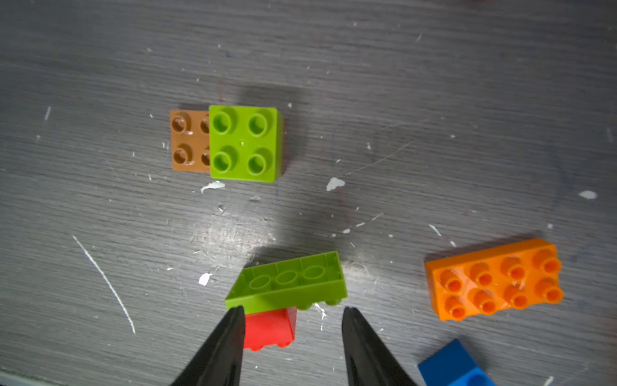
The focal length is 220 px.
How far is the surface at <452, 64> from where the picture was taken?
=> Roughly 109 millimeters.
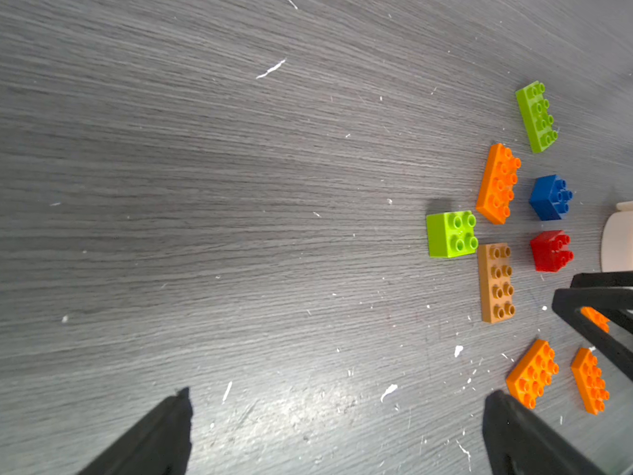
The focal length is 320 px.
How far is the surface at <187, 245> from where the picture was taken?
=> Roughly 168 millimeters.
